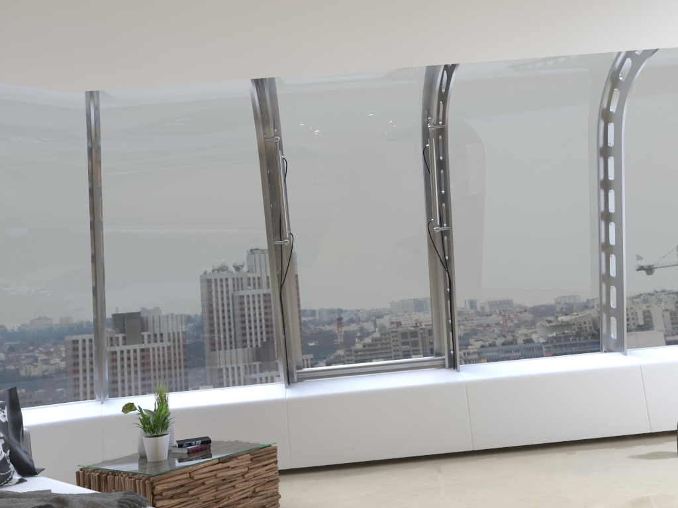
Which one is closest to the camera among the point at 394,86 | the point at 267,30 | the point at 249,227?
the point at 267,30

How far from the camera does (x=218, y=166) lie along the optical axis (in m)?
5.21

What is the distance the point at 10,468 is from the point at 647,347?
5352mm

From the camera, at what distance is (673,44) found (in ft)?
13.5

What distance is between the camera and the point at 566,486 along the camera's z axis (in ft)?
12.5

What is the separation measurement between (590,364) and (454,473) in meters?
1.69

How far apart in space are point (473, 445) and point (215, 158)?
3.33 metres

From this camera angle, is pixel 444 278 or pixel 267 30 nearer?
pixel 267 30

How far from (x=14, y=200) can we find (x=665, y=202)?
5.74 metres

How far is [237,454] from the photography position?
377 centimetres

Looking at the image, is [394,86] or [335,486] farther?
[394,86]

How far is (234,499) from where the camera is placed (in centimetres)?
365

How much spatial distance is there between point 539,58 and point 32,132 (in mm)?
4195

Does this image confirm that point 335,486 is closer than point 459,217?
Yes

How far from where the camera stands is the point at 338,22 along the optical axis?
3431mm

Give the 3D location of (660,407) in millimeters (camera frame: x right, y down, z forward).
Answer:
(2765, 1318, 5050)

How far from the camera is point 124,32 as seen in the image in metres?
3.34

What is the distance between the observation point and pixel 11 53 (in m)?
3.44

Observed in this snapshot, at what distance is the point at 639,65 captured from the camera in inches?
185

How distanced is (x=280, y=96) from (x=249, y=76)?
3.08 ft

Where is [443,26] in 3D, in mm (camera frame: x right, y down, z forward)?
(638, -1391, 3592)

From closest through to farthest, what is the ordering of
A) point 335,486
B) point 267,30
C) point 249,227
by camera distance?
point 267,30
point 335,486
point 249,227

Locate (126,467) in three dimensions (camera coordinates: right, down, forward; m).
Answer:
(-1.29, 1.30, 3.55)
